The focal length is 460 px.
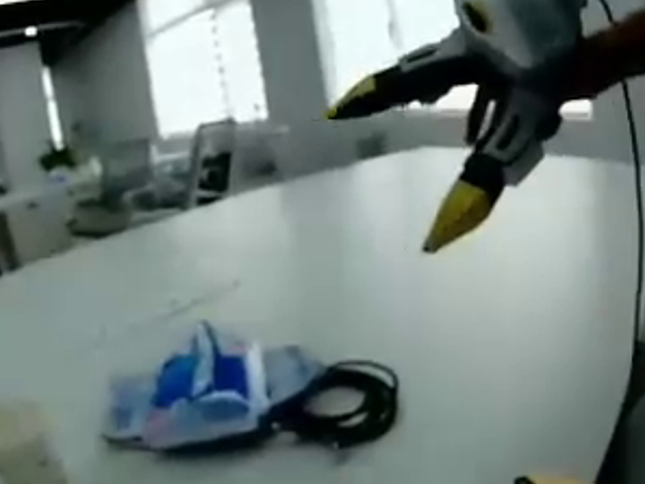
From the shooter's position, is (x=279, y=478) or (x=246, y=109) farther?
(x=246, y=109)

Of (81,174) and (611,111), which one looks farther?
(81,174)

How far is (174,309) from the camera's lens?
0.646 m

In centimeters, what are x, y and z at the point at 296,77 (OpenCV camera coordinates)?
(-15.3, -116.0, 308.8)

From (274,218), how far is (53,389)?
743 mm

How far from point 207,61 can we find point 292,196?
2.884 meters

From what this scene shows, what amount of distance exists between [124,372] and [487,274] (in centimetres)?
52.0

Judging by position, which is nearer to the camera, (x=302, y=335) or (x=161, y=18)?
(x=302, y=335)

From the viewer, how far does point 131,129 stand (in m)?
4.784

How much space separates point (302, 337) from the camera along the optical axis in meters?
0.534

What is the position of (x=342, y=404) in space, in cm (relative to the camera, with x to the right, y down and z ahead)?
(2.1, 14.7, 40.2)

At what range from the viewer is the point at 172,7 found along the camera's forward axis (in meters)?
3.817

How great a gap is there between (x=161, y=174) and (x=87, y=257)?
1993 millimetres

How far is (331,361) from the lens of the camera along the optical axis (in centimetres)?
47.6

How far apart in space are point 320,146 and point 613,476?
9.767 ft

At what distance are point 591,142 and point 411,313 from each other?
1971 millimetres

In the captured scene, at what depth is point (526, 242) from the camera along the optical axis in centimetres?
78.7

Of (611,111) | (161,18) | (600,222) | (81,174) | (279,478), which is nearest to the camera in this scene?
(279,478)

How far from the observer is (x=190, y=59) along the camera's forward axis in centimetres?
385.6

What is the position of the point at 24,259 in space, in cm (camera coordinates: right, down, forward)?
(-195.8, 7.4, 259.4)

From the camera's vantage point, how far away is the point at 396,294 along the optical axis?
626 millimetres

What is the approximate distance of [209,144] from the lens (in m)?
2.862

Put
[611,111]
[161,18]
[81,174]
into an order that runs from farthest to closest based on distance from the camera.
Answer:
[161,18] → [81,174] → [611,111]
